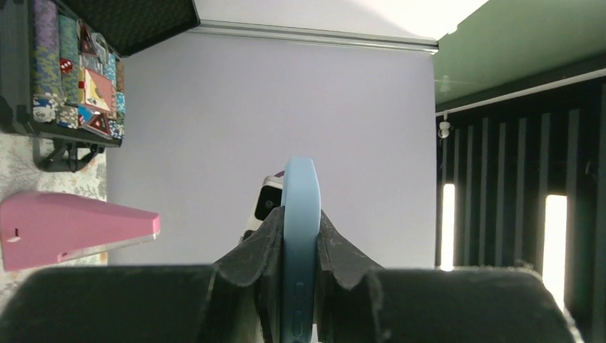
Is the light blue case near (301, 204) at a distance of less than 2 centimeters from the tips of the gripper fingers?
no

